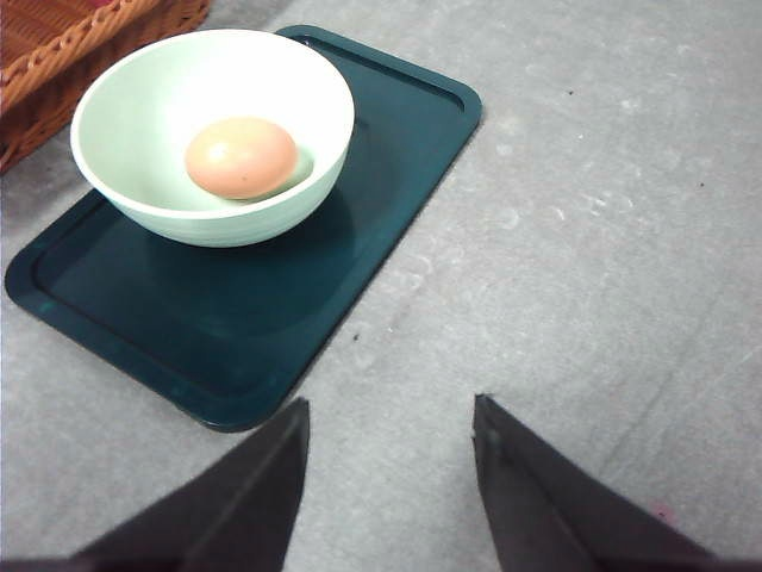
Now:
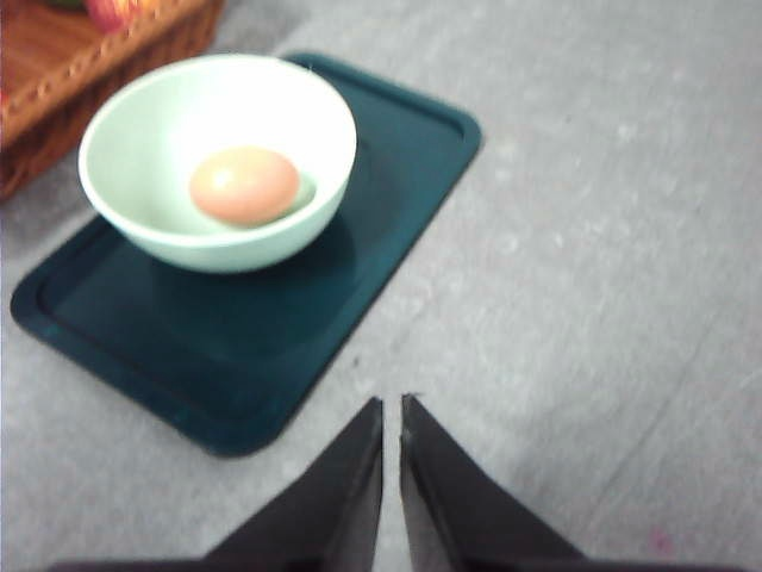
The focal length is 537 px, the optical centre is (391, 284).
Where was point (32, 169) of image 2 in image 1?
[26, 144]
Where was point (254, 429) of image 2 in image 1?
[253, 403]
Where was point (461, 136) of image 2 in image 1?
[461, 110]
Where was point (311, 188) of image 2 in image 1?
[309, 162]
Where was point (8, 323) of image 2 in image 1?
[4, 299]
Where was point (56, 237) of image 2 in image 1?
[51, 213]
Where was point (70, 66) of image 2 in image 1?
[61, 38]
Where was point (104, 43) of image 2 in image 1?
[94, 15]
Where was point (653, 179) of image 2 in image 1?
[656, 153]
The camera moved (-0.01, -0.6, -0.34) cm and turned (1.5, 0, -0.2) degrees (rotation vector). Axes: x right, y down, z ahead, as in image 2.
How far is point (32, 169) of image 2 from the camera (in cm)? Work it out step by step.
Match in image 1: (26, 144)
Lens distortion: small
Without the rotation = (26, 144) rotated by (-1.5, 0, 0.2) degrees = (29, 158)
Shift in y = 158 - 169 = -11 px
Pixels from centre = 158 - 284 = -126 px
Depth = (focal length · move down - pixels from centre · move ahead) / shift = (537 · (-0.6) - (-126) · (-0.34)) / (-11) = (-322.2 - 42.84) / (-11) = -365.04 / (-11) = 33.2 cm
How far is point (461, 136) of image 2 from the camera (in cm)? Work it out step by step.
Match in image 1: (461, 110)
Lens distortion: small
Without the rotation = (461, 110) rotated by (-1.5, 0, 0.2) degrees = (461, 126)
Shift in y = 126 - 136 = -10 px
Pixels from centre = 126 - 284 = -158 px
Depth = (focal length · move down - pixels from centre · move ahead) / shift = (537 · (-0.6) - (-158) · (-0.34)) / (-10) = (-322.2 - 53.72) / (-10) = -375.92 / (-10) = 37.6 cm
